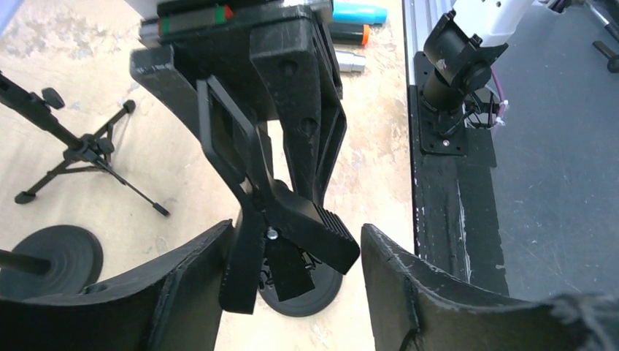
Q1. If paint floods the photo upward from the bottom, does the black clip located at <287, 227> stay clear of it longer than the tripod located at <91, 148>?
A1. No.

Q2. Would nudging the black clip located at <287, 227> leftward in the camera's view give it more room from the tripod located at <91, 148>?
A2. No.

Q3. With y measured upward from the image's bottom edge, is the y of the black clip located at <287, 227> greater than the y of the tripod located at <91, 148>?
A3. No.

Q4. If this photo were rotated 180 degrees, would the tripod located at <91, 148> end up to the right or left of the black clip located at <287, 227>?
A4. Right.

